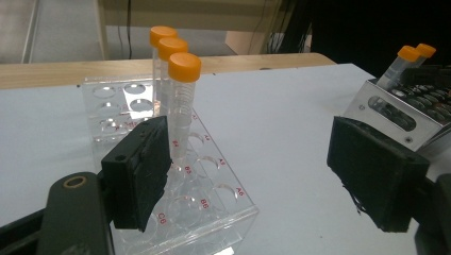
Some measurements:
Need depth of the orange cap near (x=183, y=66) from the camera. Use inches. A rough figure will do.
The orange cap near (x=183, y=66) sits about 5 inches away.
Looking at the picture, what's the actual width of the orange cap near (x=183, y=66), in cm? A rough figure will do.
It measures about 2 centimeters.
